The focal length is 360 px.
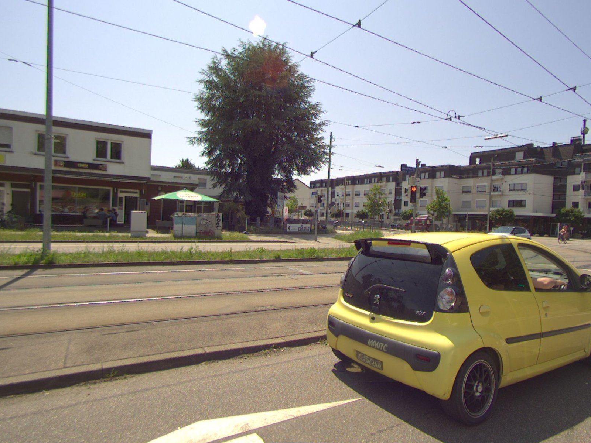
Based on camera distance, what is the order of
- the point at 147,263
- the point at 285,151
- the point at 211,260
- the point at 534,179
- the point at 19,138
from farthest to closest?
the point at 534,179 → the point at 285,151 → the point at 19,138 → the point at 211,260 → the point at 147,263

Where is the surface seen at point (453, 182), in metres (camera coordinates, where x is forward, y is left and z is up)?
(72.23, -31.26, 7.40)

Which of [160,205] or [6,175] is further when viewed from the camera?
[160,205]

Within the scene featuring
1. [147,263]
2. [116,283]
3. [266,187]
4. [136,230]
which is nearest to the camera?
[116,283]

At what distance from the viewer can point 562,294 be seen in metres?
3.60

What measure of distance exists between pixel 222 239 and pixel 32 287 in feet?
50.2

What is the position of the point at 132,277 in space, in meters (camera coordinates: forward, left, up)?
(7.96, 3.58, -1.19)

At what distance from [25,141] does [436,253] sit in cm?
2692

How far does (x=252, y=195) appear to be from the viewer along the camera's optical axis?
122 ft

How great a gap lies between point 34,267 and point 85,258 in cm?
108

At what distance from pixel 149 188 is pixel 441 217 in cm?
5868

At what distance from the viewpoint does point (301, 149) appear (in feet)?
113

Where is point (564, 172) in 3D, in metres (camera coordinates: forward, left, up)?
(61.96, -45.62, 7.92)

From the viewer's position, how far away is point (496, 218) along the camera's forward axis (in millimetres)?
60765

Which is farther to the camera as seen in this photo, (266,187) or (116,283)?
(266,187)

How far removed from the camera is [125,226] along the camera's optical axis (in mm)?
25074

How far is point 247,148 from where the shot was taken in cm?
3641

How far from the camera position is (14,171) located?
78.6 ft

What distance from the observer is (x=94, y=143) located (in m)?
24.6

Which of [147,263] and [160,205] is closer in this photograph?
[147,263]

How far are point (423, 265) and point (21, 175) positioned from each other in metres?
28.6

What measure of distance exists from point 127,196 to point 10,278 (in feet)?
85.5

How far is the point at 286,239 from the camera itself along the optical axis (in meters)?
24.1
